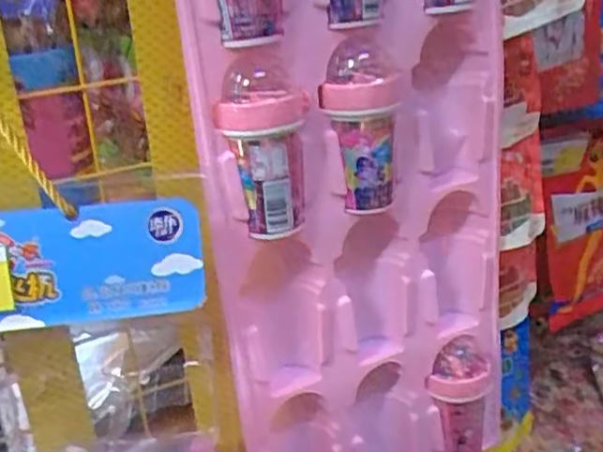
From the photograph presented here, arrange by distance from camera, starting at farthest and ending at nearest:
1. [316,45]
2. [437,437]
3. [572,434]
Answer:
[572,434], [437,437], [316,45]

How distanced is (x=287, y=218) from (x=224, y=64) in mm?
103

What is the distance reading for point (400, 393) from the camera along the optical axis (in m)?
0.575

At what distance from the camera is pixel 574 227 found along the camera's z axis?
2.873 feet

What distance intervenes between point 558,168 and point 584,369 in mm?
444

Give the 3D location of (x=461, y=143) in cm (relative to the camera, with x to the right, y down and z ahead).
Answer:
(11.8, -6.1, 52.7)

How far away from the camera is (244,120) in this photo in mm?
425

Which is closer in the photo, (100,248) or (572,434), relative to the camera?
(100,248)

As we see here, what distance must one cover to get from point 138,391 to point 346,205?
0.658ft

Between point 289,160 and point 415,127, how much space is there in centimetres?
9.5

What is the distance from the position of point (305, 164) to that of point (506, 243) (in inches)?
7.60

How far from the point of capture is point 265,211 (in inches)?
17.86

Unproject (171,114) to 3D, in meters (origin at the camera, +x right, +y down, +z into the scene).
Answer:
(-0.084, -0.072, 0.461)

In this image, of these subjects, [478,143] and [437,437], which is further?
[437,437]

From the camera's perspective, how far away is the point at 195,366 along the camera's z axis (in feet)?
1.603

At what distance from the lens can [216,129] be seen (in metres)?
0.437

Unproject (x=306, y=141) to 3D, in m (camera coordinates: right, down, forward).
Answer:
(0.003, -0.054, 0.458)

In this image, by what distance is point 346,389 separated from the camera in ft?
1.738

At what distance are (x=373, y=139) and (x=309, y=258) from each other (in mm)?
93

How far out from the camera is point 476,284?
0.551 metres

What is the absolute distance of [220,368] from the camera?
0.479 m

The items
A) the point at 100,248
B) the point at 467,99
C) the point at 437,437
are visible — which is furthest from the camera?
the point at 437,437

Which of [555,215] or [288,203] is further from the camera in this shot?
[555,215]
